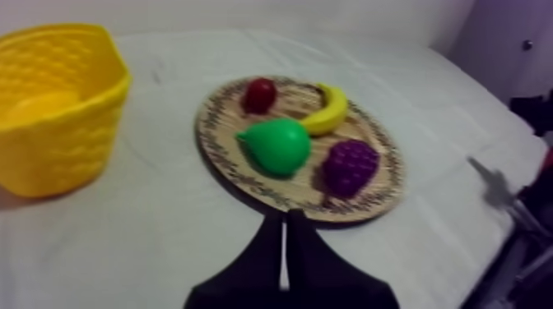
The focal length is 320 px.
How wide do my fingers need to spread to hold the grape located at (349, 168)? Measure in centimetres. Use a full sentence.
Side to side, the width of the grape located at (349, 168) is about 6.1 centimetres.

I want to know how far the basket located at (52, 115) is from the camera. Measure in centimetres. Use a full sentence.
In camera coordinates, the basket located at (52, 115) has a depth of 21.4 centimetres.

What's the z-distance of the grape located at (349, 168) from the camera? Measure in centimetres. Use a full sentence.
Along the camera's viewing axis, the grape located at (349, 168) is 37.6 centimetres out.

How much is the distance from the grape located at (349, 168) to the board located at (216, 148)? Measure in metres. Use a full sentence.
A straight line from the grape located at (349, 168) to the board located at (216, 148) would be 0.165 metres long.

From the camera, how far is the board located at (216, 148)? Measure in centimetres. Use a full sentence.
Seen from the camera, the board located at (216, 148) lies at a depth of 39.7 centimetres.

